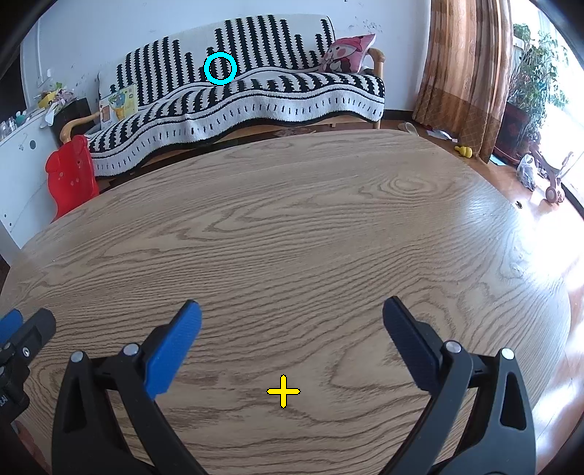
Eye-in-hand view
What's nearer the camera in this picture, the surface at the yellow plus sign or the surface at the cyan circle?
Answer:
the surface at the yellow plus sign
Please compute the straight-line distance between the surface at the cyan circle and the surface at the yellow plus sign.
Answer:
142.8 cm
